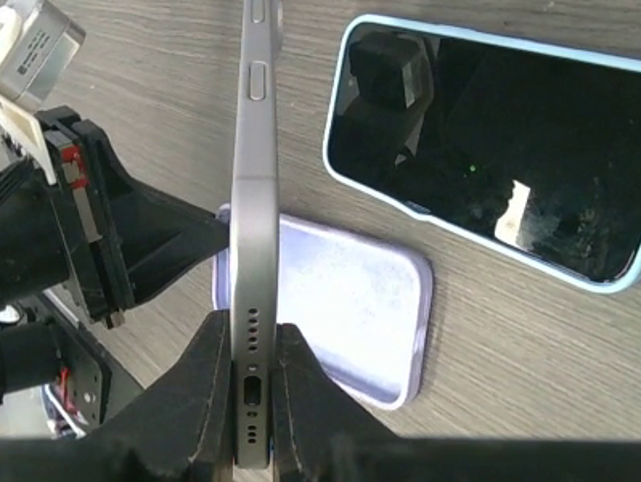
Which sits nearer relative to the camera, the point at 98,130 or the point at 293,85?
the point at 98,130

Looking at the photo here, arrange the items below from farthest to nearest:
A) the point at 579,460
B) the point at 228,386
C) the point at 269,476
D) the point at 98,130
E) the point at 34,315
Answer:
the point at 34,315 → the point at 269,476 → the point at 98,130 → the point at 228,386 → the point at 579,460

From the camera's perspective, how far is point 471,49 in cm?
24.5

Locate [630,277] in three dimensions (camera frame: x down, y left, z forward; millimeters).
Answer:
(12, -101, 214)

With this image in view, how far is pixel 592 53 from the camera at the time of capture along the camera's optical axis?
0.216 meters

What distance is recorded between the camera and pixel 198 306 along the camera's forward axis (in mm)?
421

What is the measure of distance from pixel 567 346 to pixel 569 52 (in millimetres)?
106

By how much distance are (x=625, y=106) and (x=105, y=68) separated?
38.7 centimetres

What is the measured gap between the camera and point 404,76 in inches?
10.55

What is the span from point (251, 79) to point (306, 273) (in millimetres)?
220

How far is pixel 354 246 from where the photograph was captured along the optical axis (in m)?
0.312

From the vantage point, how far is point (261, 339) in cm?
10.8

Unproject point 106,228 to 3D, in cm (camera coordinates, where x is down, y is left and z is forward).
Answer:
(-0.6, 10.2, 29.1)

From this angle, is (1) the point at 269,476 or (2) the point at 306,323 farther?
(1) the point at 269,476

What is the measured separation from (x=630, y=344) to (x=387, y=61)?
0.145 metres

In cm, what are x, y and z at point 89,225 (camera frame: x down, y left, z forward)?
(-0.7, 10.8, 28.5)

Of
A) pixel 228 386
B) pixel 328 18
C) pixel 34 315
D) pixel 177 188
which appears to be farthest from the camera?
pixel 34 315

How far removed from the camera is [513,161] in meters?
0.238

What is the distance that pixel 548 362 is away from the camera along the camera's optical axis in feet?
0.817

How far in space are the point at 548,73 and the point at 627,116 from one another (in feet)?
0.102

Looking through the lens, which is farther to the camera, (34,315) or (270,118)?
(34,315)

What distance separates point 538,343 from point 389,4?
158mm

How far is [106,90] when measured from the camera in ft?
1.572
